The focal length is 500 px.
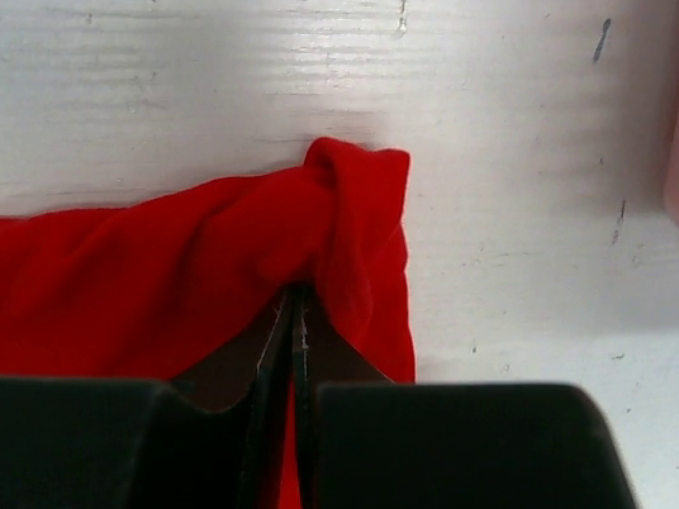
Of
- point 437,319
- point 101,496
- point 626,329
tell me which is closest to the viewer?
point 101,496

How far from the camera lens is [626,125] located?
0.159 metres

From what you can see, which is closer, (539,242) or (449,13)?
(449,13)

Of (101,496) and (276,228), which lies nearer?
(101,496)

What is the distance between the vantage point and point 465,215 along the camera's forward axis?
0.513 ft

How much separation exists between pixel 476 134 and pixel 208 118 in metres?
0.078

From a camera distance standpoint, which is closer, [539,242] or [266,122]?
[266,122]

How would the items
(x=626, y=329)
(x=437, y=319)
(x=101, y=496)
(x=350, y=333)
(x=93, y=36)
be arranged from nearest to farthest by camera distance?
(x=101, y=496), (x=93, y=36), (x=350, y=333), (x=437, y=319), (x=626, y=329)

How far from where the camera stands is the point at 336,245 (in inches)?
5.42

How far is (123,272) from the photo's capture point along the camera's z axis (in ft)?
0.428

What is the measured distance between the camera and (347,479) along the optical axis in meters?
0.031

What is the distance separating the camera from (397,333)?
0.159 meters

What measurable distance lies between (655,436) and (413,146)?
0.168 m

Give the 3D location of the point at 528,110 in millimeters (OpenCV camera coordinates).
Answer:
(56, -43, 149)

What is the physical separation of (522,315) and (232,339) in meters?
0.114

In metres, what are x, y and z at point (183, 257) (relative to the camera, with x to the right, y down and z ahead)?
(-0.043, 0.001, 0.133)

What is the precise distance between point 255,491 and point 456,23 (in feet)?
0.411

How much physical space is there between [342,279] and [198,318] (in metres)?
0.043

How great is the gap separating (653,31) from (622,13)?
0.012 m

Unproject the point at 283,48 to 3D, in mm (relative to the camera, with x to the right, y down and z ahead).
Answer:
(-15, -53, 127)

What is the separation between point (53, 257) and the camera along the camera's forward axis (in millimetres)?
124

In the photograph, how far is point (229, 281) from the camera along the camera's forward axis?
138 mm

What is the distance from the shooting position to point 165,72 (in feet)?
0.400
